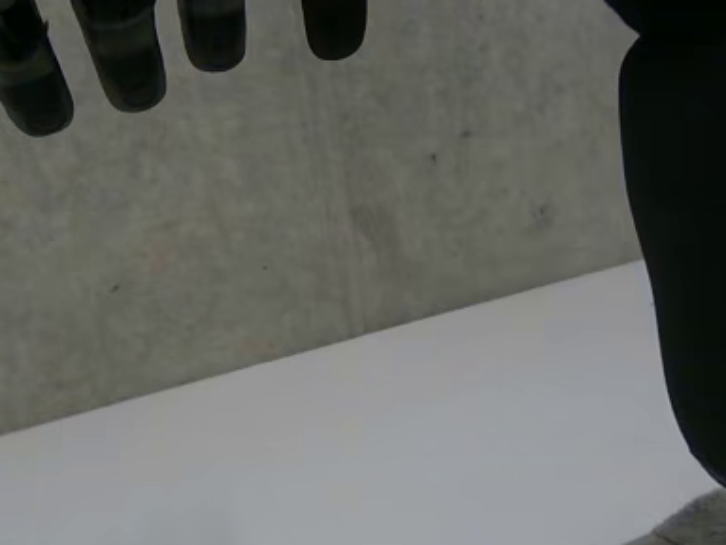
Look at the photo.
Pixel (623,412) vs pixel (280,80): is the first one nearer the camera? True or false?
True.
Pixel (174,93) or pixel (547,34): which one is farther away from the camera? Reply in plain English.
My answer is pixel (547,34).
How far away does pixel (438,219) sit from the point where this was shot, in centimeters? Reply in plain English.
Estimated at 72.0 cm.
Which is the closer of the two, pixel (532,240) or the grey wall seen at (138,257)? Reply in plain English.
The grey wall seen at (138,257) is in front.
Need depth of pixel (402,202) from the camera. Answer in centimeters. Reply in plain English.
Maybe 70.4 cm.
